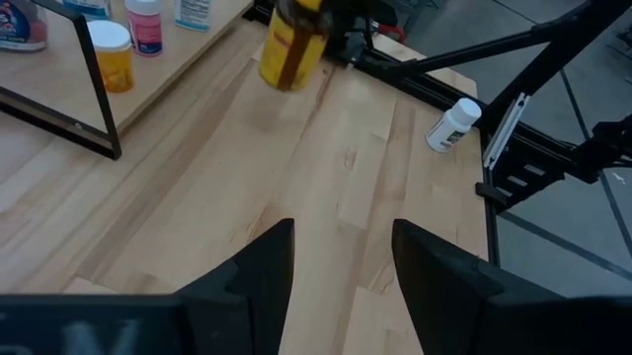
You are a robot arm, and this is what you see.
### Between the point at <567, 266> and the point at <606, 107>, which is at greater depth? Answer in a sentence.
The point at <606, 107> is the more distant one.

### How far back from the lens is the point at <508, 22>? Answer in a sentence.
I'd say 3.76 meters.

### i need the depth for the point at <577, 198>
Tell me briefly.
Around 2.16 meters.

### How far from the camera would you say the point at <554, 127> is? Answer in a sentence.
The depth is 2.58 meters.

